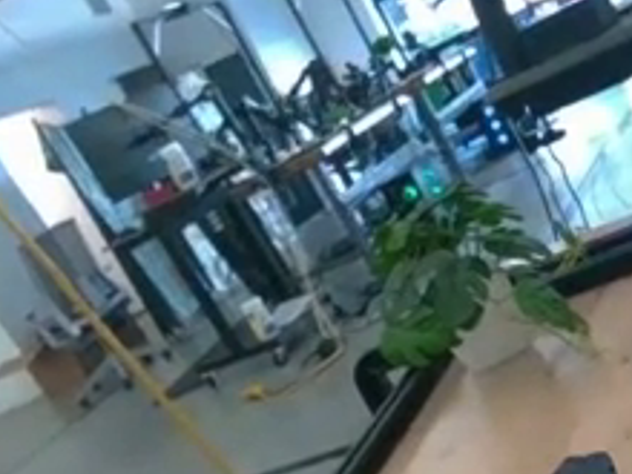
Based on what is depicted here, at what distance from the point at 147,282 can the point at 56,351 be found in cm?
109.0

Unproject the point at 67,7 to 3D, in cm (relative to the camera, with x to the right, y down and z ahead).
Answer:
(-113.6, -108.8, 496.2)

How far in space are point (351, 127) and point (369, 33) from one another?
0.789m

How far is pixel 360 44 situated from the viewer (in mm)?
5059

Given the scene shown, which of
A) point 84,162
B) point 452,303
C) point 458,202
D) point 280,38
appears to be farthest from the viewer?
point 280,38

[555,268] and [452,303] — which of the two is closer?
[452,303]

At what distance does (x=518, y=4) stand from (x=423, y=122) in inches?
126.55

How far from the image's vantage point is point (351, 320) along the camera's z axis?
13.264ft

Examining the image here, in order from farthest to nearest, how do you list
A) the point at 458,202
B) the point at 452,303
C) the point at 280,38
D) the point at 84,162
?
1. the point at 280,38
2. the point at 84,162
3. the point at 458,202
4. the point at 452,303

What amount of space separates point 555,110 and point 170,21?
13.074ft

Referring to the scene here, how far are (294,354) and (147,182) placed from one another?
1.070 meters

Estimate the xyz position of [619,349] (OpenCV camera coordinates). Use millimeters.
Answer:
(206, 76, 611)

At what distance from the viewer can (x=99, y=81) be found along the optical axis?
16.395 ft

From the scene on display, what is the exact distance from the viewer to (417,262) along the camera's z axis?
698mm

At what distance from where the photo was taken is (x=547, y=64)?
1190mm

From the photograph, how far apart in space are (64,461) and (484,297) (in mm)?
4200

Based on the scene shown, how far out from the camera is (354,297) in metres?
4.229

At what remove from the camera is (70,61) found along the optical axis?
4.986 meters

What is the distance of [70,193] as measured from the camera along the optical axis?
16.314ft

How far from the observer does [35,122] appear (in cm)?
489.6

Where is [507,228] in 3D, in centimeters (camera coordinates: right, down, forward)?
(14.8, -0.7, 71.2)

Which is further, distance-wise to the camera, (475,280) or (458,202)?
(458,202)
